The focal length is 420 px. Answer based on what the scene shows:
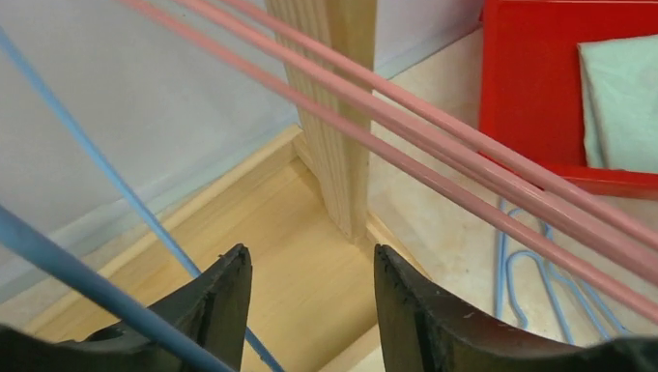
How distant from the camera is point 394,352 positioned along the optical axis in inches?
4.27

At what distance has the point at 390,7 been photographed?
0.485 m

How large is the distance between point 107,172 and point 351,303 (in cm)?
29.8

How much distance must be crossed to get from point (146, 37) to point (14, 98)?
118 millimetres

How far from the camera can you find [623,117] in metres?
0.453

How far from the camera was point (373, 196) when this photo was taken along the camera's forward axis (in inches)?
18.63

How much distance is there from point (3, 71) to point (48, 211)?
20.3 centimetres

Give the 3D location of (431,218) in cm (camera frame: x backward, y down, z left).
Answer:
(-46.1, 3.6, -11.1)

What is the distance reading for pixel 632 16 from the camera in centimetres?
51.5

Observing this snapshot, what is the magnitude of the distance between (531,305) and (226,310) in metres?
0.402

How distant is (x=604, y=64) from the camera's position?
47.9 cm

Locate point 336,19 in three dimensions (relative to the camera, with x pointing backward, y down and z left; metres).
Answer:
(-0.131, -0.051, -0.002)

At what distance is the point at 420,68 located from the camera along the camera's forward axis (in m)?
0.529

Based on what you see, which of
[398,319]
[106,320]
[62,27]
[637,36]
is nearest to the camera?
[398,319]

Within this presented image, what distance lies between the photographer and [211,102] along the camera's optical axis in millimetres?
461

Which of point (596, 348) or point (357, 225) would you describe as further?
point (357, 225)

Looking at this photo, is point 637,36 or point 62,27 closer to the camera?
point 62,27
